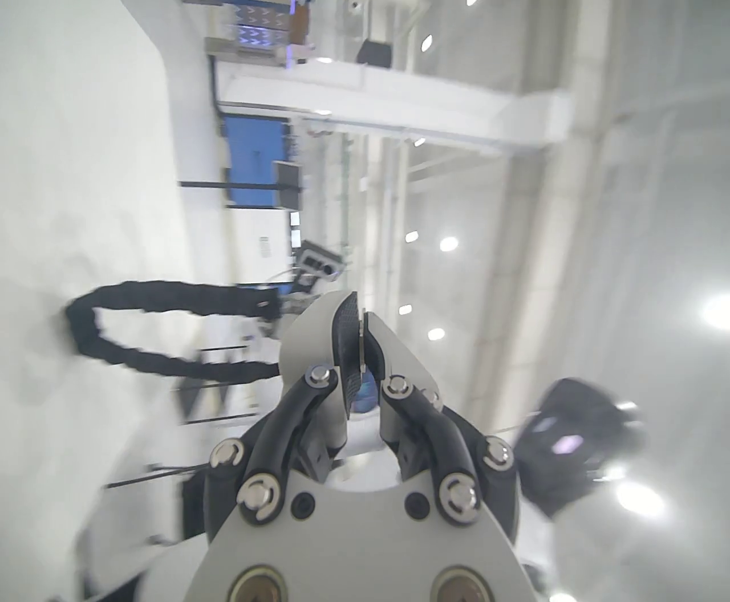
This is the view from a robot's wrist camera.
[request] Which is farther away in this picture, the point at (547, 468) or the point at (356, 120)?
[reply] The point at (356, 120).
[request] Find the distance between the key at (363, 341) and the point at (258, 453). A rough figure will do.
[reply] 6 centimeters.
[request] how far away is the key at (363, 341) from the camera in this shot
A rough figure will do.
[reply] 12 centimeters.
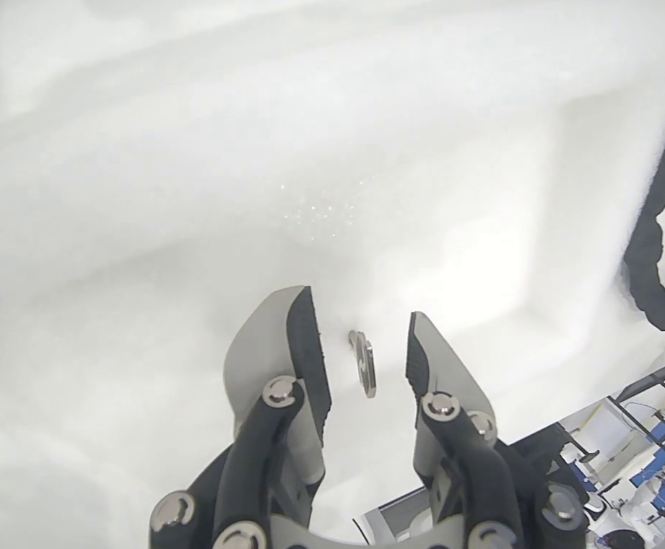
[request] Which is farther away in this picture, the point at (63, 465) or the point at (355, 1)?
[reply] The point at (63, 465).
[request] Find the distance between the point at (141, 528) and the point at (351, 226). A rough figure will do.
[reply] 22 centimeters.
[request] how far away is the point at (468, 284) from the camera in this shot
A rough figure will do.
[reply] 16 centimeters.
